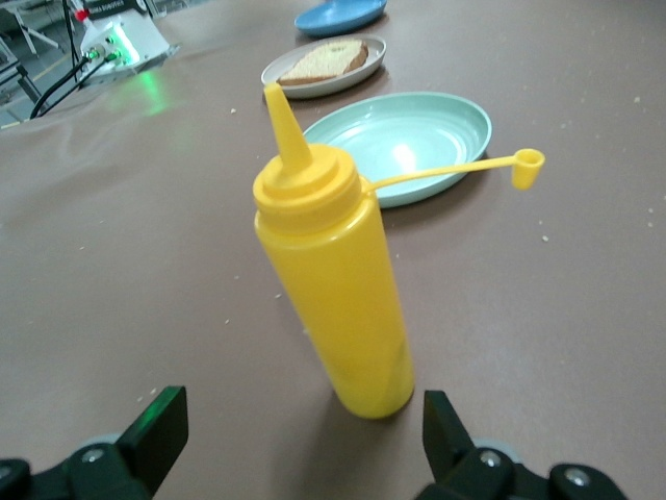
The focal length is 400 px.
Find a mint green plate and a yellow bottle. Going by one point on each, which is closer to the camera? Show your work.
Mint green plate: at (396, 134), depth ≈ 43.8 cm
Yellow bottle: at (317, 221), depth ≈ 13.4 cm
Compare the depths: 13.4 < 43.8
Closer to the camera: yellow bottle
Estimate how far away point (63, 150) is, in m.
0.67
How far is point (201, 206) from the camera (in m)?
0.44
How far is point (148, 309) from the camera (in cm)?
33.4
